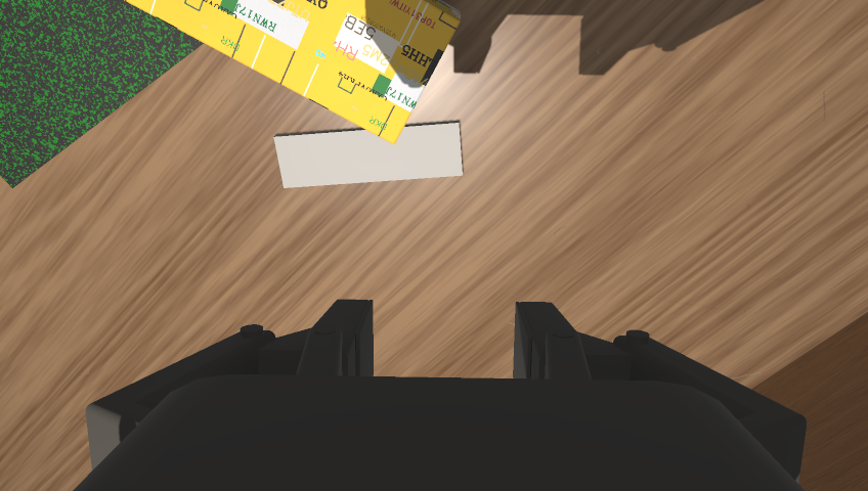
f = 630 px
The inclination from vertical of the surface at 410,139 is 90°.
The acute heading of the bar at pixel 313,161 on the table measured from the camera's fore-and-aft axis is 80°.
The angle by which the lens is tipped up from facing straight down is 25°.
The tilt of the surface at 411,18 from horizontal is 0°.
